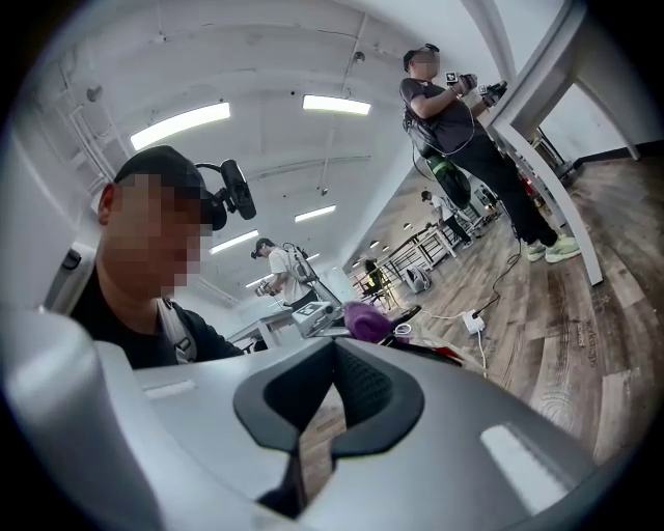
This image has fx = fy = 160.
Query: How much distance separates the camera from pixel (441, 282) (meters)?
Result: Approximately 1.94 m
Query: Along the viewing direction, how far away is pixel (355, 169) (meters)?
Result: Approximately 3.99 m
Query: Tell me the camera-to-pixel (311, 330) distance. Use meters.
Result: Approximately 0.30 m
